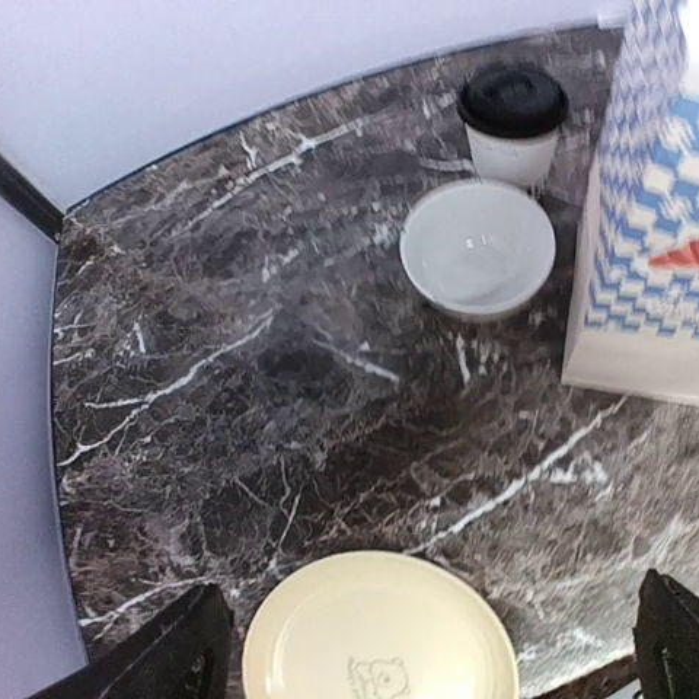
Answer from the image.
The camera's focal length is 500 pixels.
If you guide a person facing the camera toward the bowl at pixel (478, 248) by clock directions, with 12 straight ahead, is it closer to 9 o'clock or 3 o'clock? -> 9 o'clock.
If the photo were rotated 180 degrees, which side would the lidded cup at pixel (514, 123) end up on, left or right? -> Left.
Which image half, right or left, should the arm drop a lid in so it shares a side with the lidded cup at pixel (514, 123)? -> Right.
